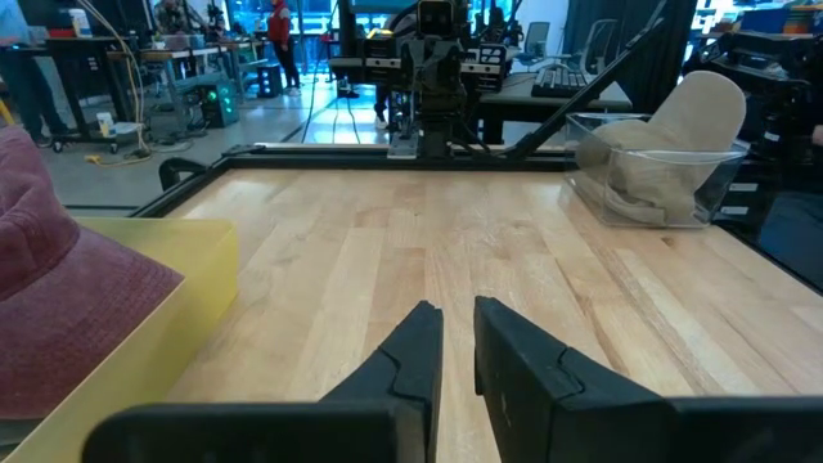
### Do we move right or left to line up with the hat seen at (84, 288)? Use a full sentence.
With the gripper as reference, the hat seen at (84, 288) sits to the left.

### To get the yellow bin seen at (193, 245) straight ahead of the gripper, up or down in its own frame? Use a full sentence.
To aim directly at the yellow bin seen at (193, 245), the end effector must shift, in its own frame, down.

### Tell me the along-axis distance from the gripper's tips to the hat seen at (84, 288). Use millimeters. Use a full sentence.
In the pointing direction, the distance still to close between the jaws and the hat seen at (84, 288) is 135 millimeters.

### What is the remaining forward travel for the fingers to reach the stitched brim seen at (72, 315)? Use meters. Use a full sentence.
Counting only the direction the gripper points, the stitched brim seen at (72, 315) is ahead of the jaw tips by 0.12 meters.

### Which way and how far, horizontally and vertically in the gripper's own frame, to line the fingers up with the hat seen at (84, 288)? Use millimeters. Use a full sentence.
In the gripper's frame, pointing the fingers straight at the hat seen at (84, 288) calls for a shift of 219 millimeters left and 65 millimeters down.

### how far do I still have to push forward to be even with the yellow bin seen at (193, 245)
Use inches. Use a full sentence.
The yellow bin seen at (193, 245) lies ahead of the gripper tips, along the gripper axis, by 10 inches.

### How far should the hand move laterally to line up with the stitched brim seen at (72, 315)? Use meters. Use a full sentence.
The lateral move that lines the hand up with the stitched brim seen at (72, 315) is 0.21 meters left.

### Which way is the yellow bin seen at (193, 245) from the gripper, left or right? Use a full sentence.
Relative to the end effector, the yellow bin seen at (193, 245) falls on the left.

